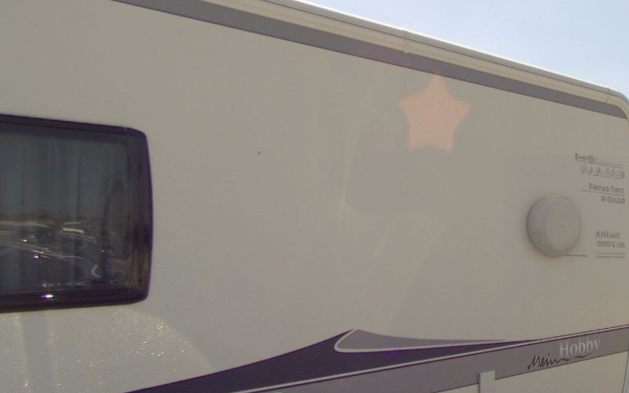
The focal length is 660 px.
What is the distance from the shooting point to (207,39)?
265 cm

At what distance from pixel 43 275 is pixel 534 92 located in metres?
2.79

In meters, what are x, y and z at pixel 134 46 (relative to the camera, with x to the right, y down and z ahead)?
(-0.64, -0.51, 2.48)

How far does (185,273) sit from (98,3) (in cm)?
98

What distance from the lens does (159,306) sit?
245cm

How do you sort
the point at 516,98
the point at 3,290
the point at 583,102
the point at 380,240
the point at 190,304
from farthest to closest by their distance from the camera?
the point at 583,102
the point at 516,98
the point at 380,240
the point at 190,304
the point at 3,290

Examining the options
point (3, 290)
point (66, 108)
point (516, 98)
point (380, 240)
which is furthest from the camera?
point (516, 98)

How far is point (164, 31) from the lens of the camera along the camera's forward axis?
254 cm

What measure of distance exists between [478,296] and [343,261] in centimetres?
97

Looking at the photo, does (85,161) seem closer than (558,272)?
Yes

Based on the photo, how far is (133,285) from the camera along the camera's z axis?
8.18ft

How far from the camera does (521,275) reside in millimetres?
3662

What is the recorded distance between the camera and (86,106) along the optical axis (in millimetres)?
2360

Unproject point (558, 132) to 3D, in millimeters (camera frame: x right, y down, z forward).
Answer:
(1510, -383, 3946)

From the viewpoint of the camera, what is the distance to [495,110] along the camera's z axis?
3.61 metres

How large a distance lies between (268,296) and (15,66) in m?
1.21

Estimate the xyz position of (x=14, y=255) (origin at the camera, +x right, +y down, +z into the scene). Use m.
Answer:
(-0.95, 0.18, 2.21)

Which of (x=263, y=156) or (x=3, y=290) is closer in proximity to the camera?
(x=3, y=290)

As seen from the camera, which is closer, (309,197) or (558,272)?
(309,197)

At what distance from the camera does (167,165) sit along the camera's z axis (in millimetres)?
2604

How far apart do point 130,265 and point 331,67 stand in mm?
1204

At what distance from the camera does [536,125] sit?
3.82m

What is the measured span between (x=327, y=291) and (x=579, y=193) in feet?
6.64
